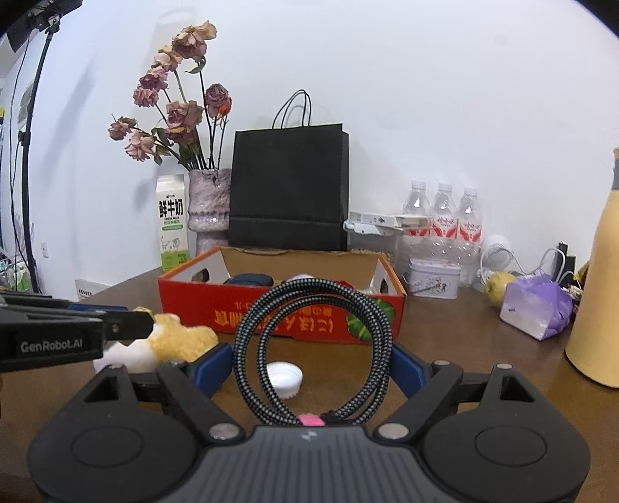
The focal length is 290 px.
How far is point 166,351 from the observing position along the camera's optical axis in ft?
0.800

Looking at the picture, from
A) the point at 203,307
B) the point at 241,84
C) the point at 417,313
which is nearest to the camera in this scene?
the point at 203,307

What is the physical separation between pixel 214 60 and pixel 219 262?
0.605 m

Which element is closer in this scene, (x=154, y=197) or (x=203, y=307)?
(x=203, y=307)

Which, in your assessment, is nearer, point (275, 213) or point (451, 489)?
point (451, 489)

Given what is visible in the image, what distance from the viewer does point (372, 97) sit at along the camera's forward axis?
561mm

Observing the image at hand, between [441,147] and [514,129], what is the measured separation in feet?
0.682

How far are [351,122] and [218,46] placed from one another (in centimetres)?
47.7

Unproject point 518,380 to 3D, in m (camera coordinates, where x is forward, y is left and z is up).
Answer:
(0.070, -0.066, -0.032)

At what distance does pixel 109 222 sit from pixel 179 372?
108.6 cm

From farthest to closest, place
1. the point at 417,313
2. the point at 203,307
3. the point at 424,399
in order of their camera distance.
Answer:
the point at 417,313
the point at 203,307
the point at 424,399

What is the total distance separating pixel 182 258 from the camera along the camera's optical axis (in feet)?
2.112

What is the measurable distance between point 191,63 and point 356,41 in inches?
19.03

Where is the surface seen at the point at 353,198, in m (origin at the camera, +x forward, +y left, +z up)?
(0.644, -0.099, 0.187)

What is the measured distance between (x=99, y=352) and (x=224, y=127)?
0.719m

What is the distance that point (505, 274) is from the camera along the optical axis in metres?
0.450

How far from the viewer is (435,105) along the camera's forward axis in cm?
52.9

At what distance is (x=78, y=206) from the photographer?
0.906 metres

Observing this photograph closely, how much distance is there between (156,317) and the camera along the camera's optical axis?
27.3cm

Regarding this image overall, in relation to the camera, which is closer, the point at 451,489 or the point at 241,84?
the point at 451,489

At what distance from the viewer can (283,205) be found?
0.579 meters

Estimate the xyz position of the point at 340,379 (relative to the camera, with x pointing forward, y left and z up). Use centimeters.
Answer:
(28.6, -3.1, -10.4)

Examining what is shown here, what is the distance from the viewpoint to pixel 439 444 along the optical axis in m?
0.049
